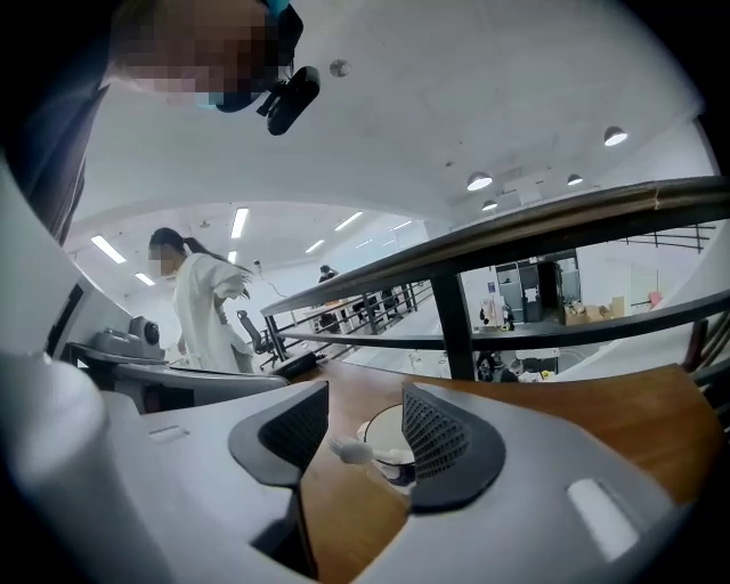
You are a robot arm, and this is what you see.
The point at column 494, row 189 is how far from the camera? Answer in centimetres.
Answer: 408.8 cm
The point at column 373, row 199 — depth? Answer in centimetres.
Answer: 255.7 cm
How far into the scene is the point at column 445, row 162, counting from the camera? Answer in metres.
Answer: 3.130 m
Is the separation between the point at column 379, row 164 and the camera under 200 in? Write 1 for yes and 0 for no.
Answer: 1
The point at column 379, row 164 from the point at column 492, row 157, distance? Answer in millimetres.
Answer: 2930 mm
